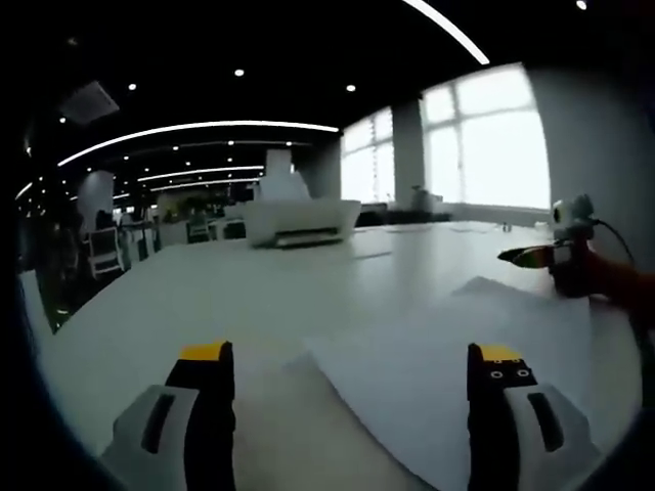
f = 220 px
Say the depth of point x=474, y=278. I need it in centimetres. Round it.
Approximately 34 centimetres
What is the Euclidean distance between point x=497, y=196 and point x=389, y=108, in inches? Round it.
Approximately 97 inches
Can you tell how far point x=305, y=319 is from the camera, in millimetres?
Approximately 229 millimetres
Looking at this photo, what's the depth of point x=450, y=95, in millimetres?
Approximately 2160 millimetres
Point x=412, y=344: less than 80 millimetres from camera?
Nope
